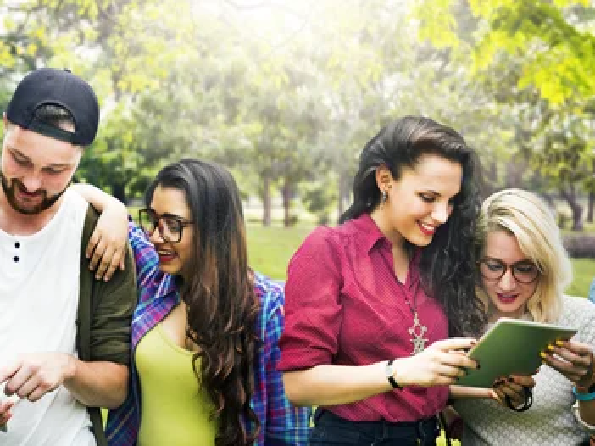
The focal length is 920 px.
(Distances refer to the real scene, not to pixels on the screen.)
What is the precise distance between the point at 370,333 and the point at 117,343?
2.40 ft

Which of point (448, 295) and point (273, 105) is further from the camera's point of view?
point (273, 105)

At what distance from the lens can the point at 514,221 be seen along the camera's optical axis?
2836 mm

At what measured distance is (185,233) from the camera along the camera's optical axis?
2890 millimetres

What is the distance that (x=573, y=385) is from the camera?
9.28ft

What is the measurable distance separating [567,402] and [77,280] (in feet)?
4.99

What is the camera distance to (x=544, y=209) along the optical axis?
2.93 metres

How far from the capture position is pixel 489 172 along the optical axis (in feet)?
57.9

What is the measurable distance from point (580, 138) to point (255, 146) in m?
6.12

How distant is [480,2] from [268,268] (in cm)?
1083

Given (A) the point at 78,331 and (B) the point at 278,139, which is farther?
(B) the point at 278,139

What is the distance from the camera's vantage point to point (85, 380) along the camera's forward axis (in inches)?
99.3

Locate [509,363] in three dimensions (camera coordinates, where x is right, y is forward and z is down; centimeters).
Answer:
(57, 246, 38)

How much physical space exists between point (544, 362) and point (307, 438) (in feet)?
2.61

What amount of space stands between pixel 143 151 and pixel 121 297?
1683 centimetres

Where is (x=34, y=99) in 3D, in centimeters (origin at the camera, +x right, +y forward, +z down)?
(-71, 249, -33)

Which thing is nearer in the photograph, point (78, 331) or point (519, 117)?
point (78, 331)

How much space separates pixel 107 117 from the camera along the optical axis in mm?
18610

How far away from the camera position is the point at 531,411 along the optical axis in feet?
9.29

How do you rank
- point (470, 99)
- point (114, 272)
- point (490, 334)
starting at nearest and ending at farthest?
point (490, 334)
point (114, 272)
point (470, 99)

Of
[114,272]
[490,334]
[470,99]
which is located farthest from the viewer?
[470,99]

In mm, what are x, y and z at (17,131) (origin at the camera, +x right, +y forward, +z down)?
(-751, 2485, -246)

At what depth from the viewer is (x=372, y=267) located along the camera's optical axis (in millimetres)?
2625
